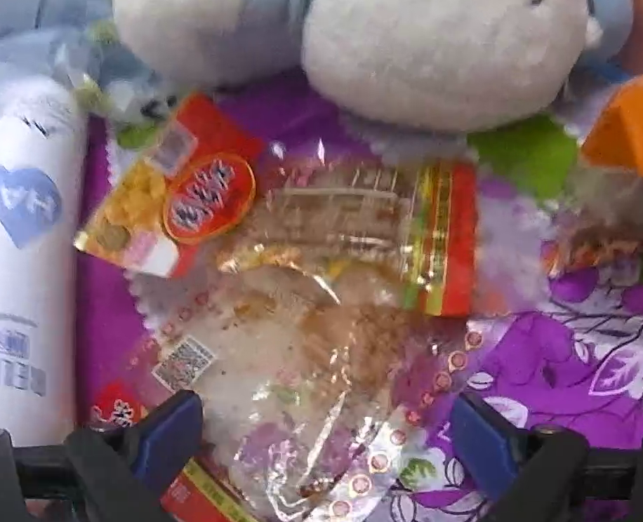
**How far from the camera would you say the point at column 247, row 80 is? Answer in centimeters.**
About 25.0 cm.

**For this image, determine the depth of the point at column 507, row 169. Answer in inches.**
About 8.5 in.

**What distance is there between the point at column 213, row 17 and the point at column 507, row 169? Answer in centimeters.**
About 14.3 cm.

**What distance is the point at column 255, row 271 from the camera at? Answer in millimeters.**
About 189 mm.

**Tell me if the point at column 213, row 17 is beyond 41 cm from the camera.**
No.

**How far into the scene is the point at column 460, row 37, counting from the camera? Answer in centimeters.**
About 17.7 cm.

